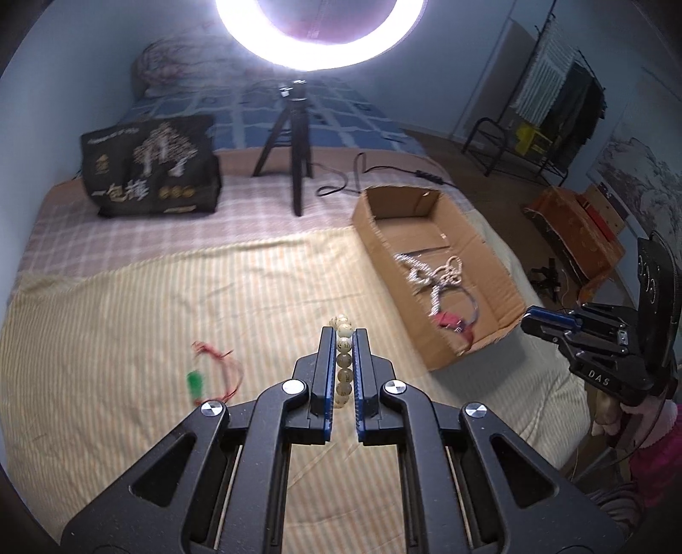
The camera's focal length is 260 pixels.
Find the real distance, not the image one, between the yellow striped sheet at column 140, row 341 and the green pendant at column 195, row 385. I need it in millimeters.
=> 83 mm.
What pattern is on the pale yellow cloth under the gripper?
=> Thin stripes
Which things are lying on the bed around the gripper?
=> Beaded bracelet, red cord with green pendant, open cardboard box, black bag, tripod
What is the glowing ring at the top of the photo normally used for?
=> It is normally used to give bright, even lighting for photos or videos.
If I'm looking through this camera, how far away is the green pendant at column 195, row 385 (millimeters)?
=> 209 mm.
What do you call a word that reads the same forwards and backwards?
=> A word that reads the same in both directions is called a palindrome.
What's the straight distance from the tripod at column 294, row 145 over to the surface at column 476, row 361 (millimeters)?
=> 391 mm.
